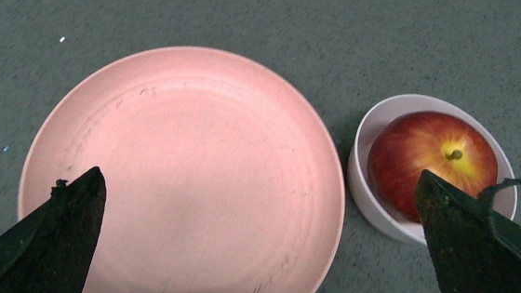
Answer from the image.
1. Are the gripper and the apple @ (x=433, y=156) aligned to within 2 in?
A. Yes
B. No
B
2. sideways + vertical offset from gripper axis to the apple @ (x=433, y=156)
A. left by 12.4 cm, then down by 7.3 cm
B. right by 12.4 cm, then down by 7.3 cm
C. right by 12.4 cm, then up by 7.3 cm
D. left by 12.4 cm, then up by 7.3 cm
B
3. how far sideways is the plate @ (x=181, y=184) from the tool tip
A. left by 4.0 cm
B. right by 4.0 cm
A
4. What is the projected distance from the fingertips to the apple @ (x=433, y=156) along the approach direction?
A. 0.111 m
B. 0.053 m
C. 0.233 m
A
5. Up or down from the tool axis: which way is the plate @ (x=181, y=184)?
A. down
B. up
A
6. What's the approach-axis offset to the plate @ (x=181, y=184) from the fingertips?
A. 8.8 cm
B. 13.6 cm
B
